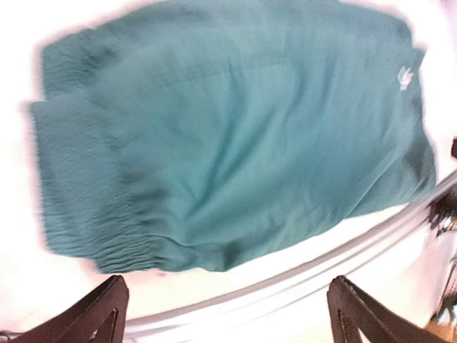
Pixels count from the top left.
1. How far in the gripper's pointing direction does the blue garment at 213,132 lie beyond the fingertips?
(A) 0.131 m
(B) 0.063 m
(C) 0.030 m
(A)
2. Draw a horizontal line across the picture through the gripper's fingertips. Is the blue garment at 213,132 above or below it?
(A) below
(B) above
(B)
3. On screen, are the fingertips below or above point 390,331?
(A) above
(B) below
(A)
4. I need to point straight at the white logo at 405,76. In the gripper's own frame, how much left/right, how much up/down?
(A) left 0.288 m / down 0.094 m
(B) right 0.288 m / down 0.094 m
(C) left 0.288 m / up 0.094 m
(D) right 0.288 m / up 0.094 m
(D)
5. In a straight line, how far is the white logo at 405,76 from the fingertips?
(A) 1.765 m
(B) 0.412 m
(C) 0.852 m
(B)
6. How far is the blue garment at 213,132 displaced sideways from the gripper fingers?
left 0.013 m
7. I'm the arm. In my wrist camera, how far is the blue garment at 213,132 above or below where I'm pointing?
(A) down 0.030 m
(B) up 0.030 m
(B)
